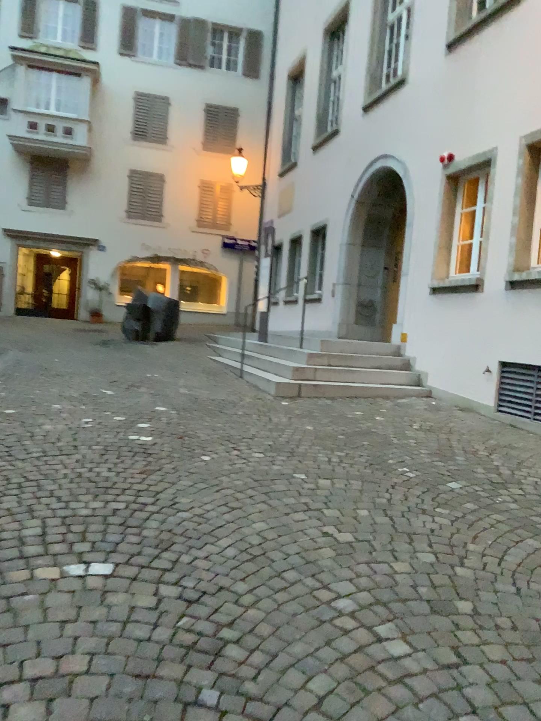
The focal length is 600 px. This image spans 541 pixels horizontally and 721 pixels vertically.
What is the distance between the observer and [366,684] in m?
2.01

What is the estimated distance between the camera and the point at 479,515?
11.7 feet

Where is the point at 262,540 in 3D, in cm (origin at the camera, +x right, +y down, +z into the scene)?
(-4, 96, 303)

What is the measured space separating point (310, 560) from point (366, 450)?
2.01 metres

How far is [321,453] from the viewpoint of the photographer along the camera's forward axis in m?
4.61

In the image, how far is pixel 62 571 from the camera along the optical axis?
8.30ft

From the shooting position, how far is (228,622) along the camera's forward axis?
2.29m

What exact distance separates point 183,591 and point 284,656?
559mm

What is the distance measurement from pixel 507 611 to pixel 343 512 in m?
1.12

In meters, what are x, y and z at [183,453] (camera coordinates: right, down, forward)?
(-0.63, 0.74, 4.36)

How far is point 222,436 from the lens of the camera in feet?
16.0

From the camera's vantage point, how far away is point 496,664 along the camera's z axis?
2.16 metres

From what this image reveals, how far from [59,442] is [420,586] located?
2.79 meters

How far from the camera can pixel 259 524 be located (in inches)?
127

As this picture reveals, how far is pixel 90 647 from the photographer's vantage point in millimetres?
2053

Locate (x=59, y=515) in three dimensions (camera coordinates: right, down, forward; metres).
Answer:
(-1.09, 0.85, 3.10)

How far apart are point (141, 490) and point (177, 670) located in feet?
5.51
